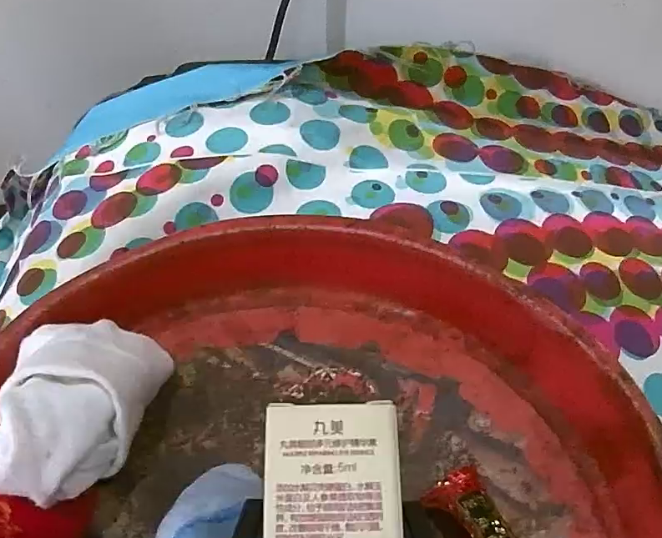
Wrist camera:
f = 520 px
Question: Depth estimate for the spot at x=275, y=40, please.
Answer: It's about 35.4 centimetres away.

Question: camera to the spot at x=387, y=429 longer than camera to the spot at x=276, y=290? (Y/N)
Answer: N.

Question: Which is closest to the camera between the spot at x=492, y=201 and the spot at x=47, y=282?
Answer: That's the spot at x=47, y=282.

Question: At what distance from the camera does the spot at x=513, y=218 appear?
Answer: Depth: 27.8 centimetres.

Question: How far from the camera would you say the spot at x=204, y=172 is?
Answer: The depth is 27.3 centimetres.

